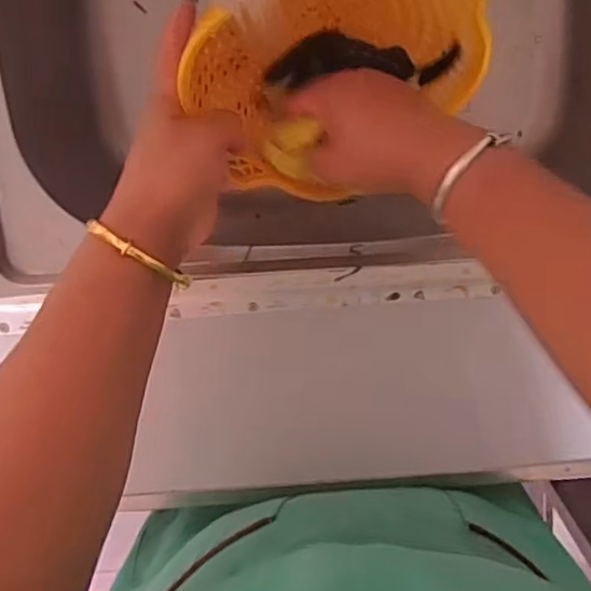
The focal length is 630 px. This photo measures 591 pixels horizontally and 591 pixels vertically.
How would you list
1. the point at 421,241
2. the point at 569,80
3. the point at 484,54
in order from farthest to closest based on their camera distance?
the point at 569,80, the point at 421,241, the point at 484,54

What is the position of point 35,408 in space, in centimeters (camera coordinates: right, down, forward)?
(-11.9, 4.8, 31.2)

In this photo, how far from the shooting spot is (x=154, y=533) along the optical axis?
567 millimetres

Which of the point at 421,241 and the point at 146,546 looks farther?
the point at 146,546

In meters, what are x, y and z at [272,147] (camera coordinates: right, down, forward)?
(-0.014, -0.095, 0.388)

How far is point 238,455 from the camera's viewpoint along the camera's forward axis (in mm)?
584

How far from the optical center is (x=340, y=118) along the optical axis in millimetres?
347

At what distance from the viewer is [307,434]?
593mm

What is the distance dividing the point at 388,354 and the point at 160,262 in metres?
0.299

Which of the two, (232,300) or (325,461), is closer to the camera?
(232,300)

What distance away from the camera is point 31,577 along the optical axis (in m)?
0.298

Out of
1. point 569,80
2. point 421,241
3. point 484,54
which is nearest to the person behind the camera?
point 484,54

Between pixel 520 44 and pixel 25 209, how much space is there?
452mm

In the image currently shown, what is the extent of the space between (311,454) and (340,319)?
0.124 m

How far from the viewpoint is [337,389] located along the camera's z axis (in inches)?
23.23

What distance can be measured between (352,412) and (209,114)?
336mm

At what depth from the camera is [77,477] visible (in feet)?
1.052

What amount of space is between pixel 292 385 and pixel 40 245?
247 millimetres

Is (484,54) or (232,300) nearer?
(484,54)

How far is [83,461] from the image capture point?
12.76 inches

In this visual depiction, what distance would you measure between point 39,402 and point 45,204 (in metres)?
0.188

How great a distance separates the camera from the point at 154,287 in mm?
352

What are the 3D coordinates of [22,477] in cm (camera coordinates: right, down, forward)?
(-11.9, 7.7, 30.4)
